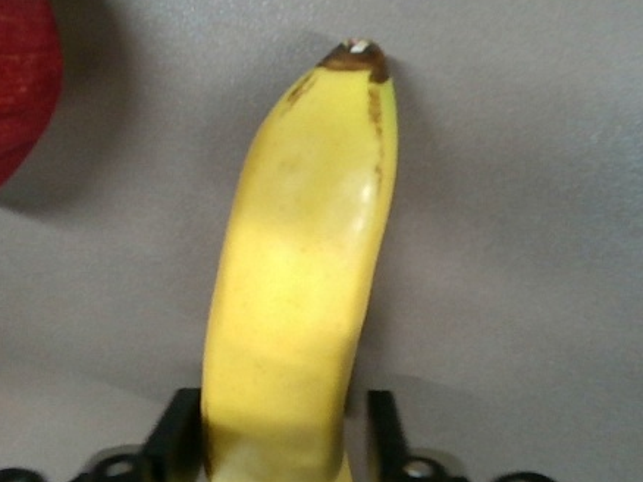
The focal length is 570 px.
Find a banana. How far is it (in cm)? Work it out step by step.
Position in the image: (309, 215)
Opposite edges: (213, 298), (364, 311)
Apparent span = √((364 − 213)² + (311 − 298)²) = 152 px
Actual span ≈ 3.4 cm
Distance from the camera = focal length × actual span / apparent span = 570 × 3.4 / 152 = 12.8 cm
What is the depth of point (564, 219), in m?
0.15
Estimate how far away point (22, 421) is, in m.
0.18
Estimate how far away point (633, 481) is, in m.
0.17
